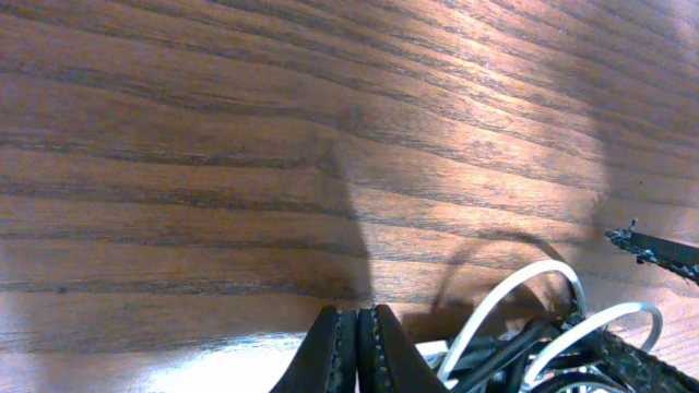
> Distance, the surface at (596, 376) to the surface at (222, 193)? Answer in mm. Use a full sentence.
In the real scene, the surface at (596, 376) and the surface at (222, 193) are separated by 142 mm, point to point.
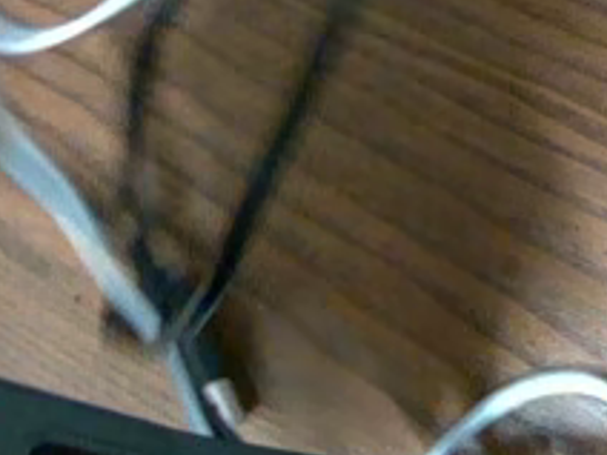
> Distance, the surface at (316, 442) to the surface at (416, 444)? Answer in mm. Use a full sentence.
In the real scene, the surface at (316, 442) and the surface at (416, 444) are separated by 27 mm, point to point.
